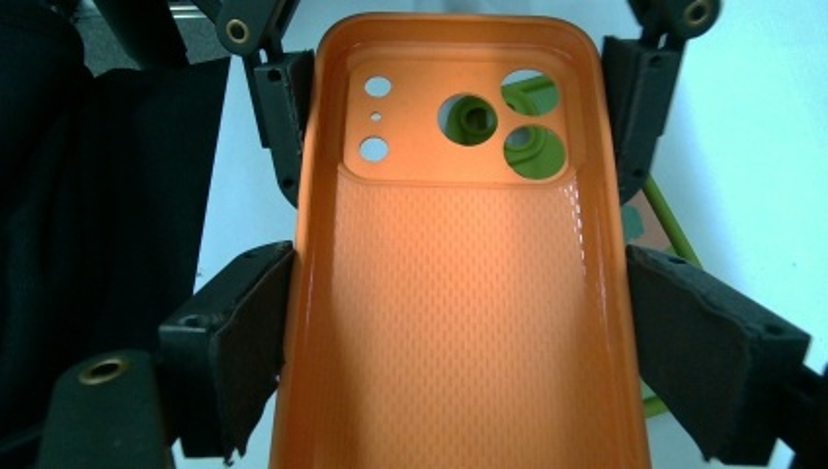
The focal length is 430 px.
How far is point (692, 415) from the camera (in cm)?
6.8
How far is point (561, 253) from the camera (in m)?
0.09
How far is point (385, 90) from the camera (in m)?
0.10
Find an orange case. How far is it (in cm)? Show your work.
Pixel: (461, 346)
Endpoints: (297, 241), (621, 241)
Size in the image = 621 - 297 = 324 px
True size ≈ 6.6 cm
Depth = focal length × true size / size in the image = 430 × 6.6 / 324 = 8.8 cm
